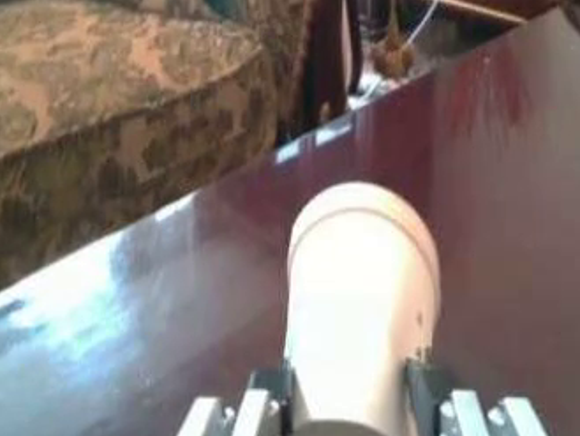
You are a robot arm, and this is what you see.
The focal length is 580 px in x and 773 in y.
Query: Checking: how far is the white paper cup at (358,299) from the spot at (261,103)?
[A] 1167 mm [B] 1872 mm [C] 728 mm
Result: [C] 728 mm
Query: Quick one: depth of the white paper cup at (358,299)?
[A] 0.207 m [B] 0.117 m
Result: [A] 0.207 m
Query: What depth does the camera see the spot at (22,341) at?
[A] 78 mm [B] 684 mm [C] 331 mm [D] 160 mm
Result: [C] 331 mm
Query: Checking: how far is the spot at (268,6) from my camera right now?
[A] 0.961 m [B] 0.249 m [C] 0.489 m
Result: [A] 0.961 m
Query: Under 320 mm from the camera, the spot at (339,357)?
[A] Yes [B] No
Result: [A] Yes
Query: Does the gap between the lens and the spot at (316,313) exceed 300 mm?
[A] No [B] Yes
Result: [A] No
